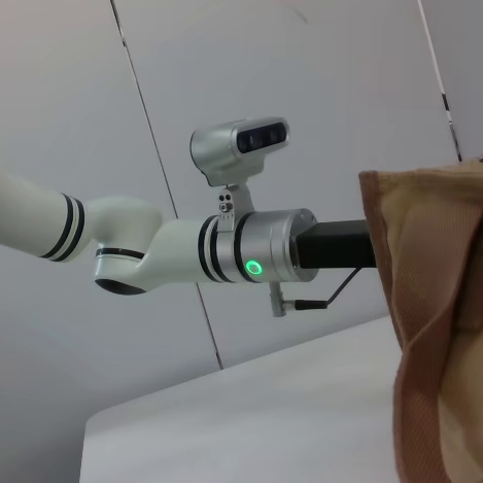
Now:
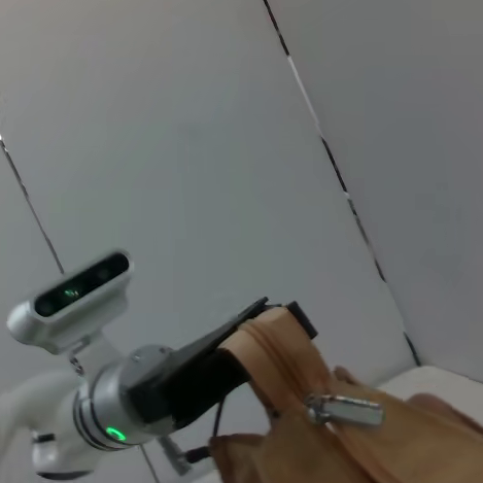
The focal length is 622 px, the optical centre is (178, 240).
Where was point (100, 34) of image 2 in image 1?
out of view
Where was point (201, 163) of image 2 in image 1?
[304, 36]
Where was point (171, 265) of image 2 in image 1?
hidden
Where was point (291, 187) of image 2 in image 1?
[392, 77]
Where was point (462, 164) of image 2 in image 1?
out of view
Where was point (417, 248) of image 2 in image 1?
out of view
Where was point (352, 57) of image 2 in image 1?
out of view
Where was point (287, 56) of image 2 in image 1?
out of view
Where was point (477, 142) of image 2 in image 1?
out of view
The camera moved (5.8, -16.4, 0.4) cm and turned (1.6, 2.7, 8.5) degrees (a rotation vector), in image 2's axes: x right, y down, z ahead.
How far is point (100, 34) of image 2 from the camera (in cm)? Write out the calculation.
Same point in image 1: out of view, so can't triangulate
Depth by eye ≈ 83.6 cm
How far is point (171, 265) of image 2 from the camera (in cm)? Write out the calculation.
Same point in image 1: hidden, so can't triangulate
Depth by eye ≈ 85.0 cm
